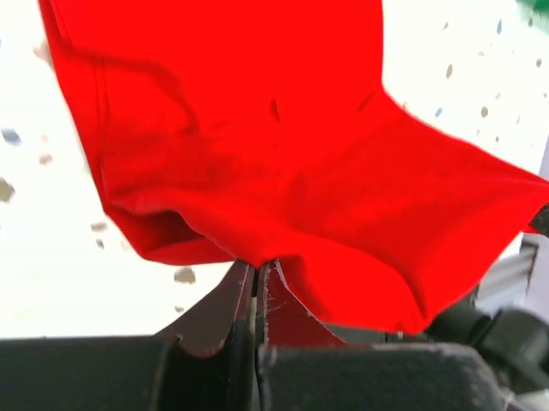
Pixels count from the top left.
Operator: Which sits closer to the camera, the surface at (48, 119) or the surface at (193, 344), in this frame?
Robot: the surface at (193, 344)
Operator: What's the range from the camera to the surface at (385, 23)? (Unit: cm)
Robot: about 34 centimeters
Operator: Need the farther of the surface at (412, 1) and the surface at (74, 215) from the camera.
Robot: the surface at (412, 1)
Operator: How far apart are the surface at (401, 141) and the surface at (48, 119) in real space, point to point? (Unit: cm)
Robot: about 25 centimeters
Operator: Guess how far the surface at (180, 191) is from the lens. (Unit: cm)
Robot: about 23 centimeters
